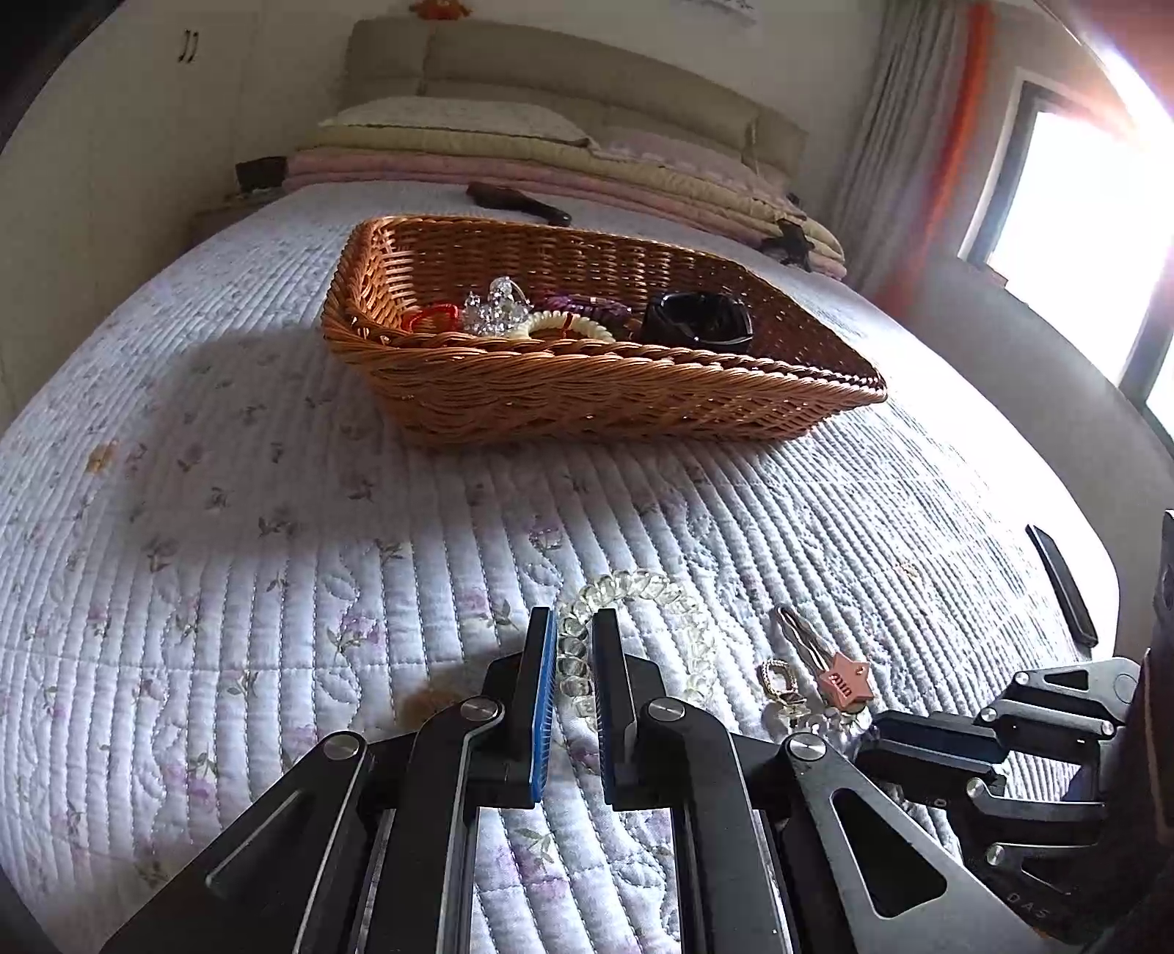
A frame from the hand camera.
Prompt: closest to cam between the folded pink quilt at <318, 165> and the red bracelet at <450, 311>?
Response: the red bracelet

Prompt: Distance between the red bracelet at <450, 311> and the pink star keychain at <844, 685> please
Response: 9.9 in

